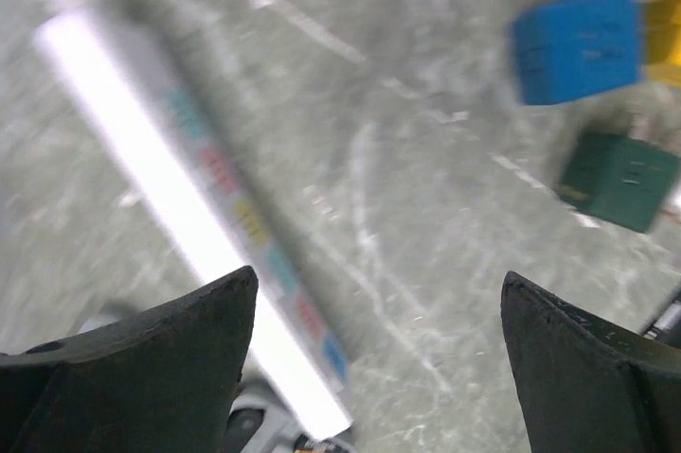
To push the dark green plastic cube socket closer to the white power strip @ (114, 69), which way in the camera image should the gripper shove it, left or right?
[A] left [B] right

[A] left

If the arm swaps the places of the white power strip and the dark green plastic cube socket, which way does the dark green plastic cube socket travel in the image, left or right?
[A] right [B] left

[B] left

